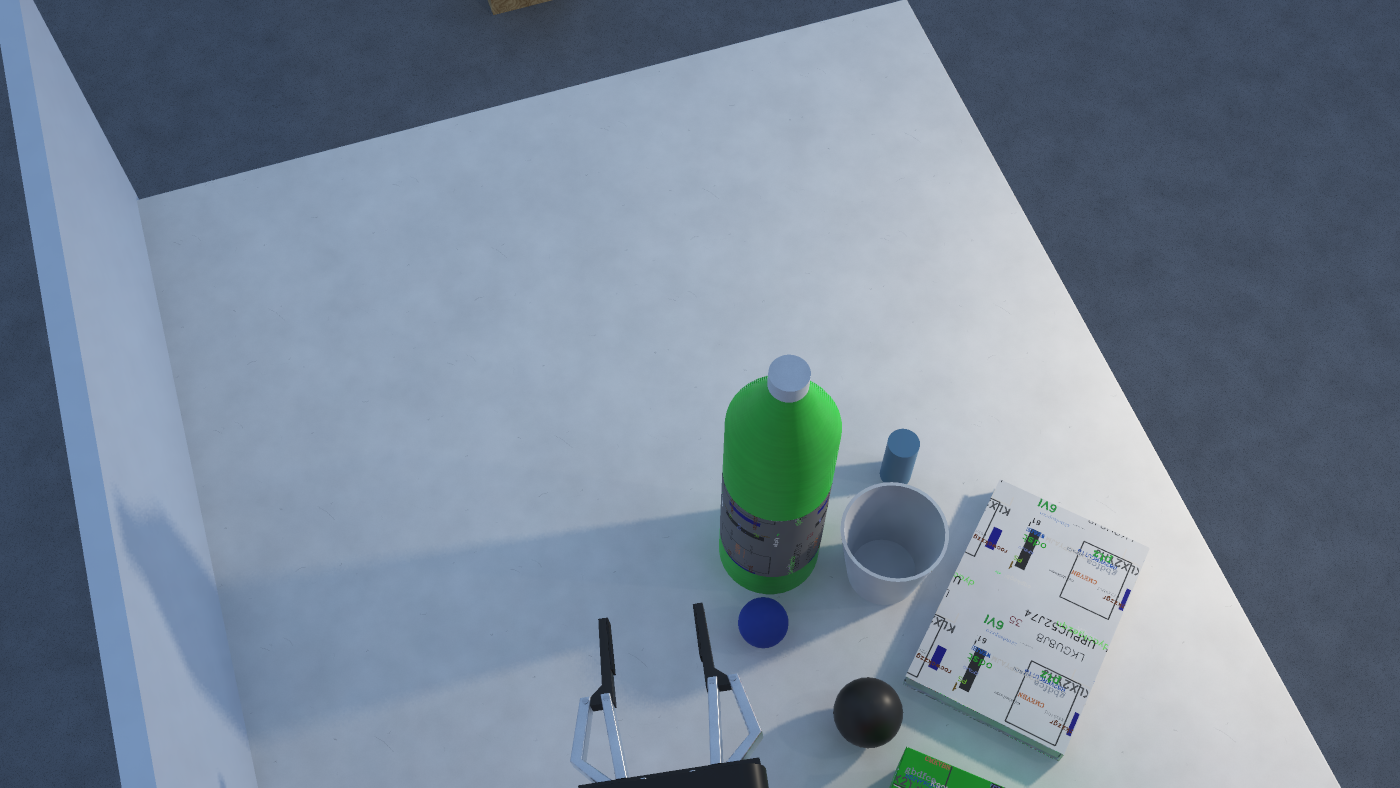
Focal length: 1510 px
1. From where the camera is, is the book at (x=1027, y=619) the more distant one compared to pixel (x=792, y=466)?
Yes
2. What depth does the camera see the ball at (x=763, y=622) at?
Around 1.26 metres
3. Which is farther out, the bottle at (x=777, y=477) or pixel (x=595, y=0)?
Pixel (x=595, y=0)
